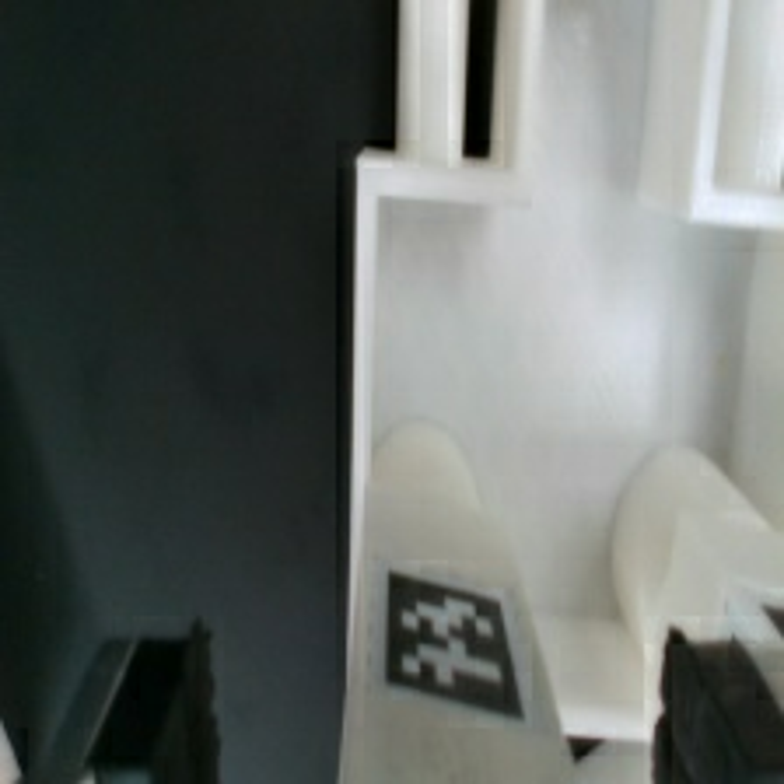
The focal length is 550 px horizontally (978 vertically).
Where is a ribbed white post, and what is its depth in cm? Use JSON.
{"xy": [435, 33], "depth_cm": 11.8}
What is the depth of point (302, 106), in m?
0.136
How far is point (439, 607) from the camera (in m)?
0.094
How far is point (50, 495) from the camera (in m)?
0.150
